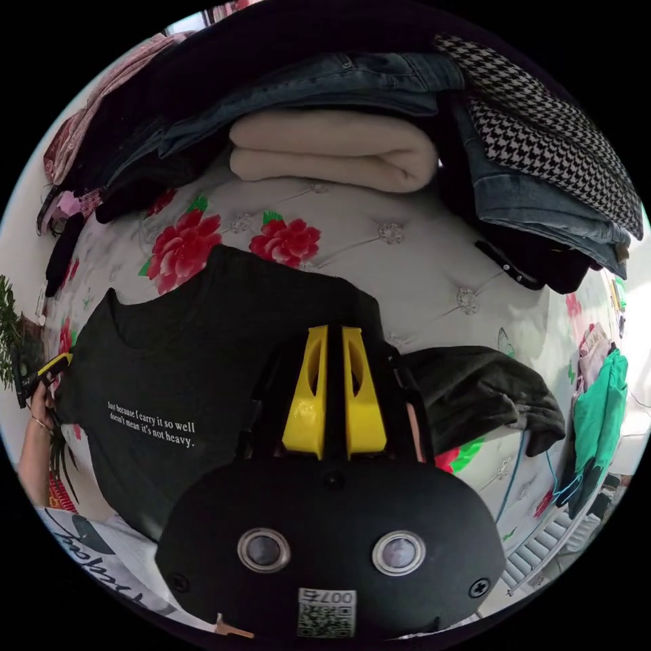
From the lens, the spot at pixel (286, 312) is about 16.8 cm away.
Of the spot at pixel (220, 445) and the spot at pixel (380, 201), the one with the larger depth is the spot at pixel (380, 201).
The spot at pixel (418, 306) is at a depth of 17.5 cm.
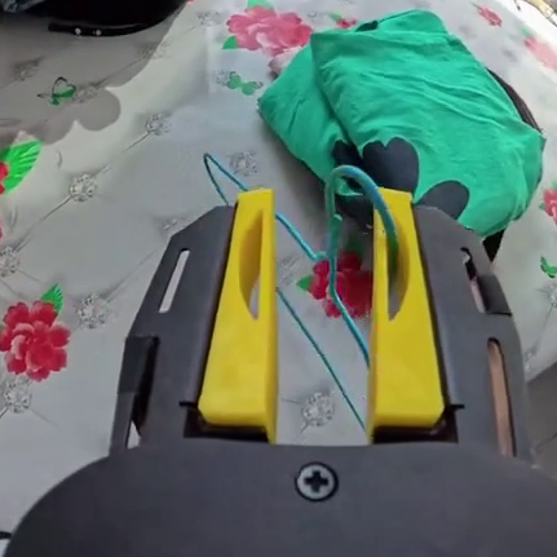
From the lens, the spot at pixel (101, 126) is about 38.3 cm away.
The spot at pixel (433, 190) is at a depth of 31.3 cm.
